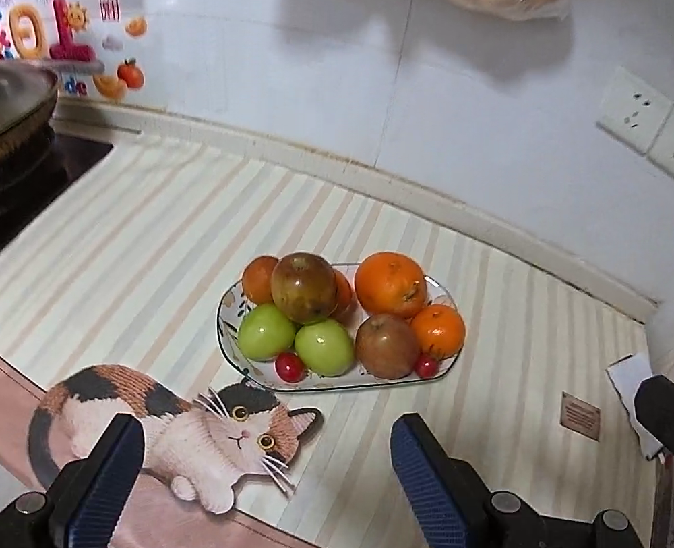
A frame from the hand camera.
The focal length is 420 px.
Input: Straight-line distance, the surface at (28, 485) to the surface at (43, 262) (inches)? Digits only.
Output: 11.7
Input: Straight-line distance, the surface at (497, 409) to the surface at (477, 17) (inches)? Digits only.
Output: 17.8
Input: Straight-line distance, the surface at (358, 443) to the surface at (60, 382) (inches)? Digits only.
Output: 12.6
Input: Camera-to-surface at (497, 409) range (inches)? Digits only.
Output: 17.2
